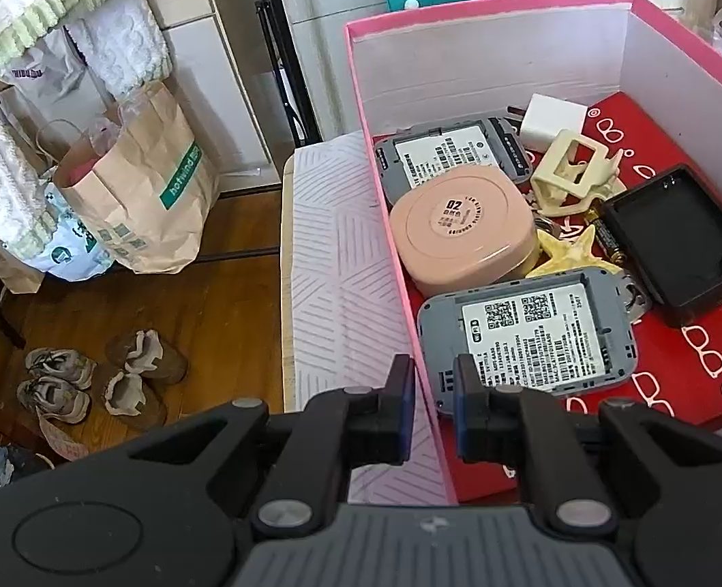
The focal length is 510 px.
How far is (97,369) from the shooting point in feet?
3.794

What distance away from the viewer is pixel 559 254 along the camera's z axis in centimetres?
26.5

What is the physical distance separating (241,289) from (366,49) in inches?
38.71

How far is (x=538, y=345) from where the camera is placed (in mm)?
227

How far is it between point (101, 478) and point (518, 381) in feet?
0.634

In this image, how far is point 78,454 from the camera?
99.7 cm

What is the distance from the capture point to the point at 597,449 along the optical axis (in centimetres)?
8.3

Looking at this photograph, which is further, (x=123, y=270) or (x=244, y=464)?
(x=123, y=270)

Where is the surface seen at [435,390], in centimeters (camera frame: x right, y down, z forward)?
(3.3, 4.4, 22.6)

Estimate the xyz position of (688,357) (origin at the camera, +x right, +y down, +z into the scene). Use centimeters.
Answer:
(15.7, 3.5, 20.9)

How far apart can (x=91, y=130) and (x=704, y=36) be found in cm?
150.2

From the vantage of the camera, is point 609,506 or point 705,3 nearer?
point 609,506

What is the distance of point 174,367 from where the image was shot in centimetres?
112.0

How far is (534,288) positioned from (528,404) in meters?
0.155

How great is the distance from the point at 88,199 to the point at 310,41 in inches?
22.41

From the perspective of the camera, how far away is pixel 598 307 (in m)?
0.222

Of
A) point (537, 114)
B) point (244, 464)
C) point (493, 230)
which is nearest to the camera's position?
point (244, 464)

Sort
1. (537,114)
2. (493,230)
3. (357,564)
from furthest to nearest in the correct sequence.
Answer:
1. (537,114)
2. (493,230)
3. (357,564)

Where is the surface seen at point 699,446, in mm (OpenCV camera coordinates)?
(55, 27, 68)

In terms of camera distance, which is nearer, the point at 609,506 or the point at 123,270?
the point at 609,506

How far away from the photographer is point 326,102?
3.661 ft

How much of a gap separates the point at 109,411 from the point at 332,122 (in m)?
0.865

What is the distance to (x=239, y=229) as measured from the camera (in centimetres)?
133.6
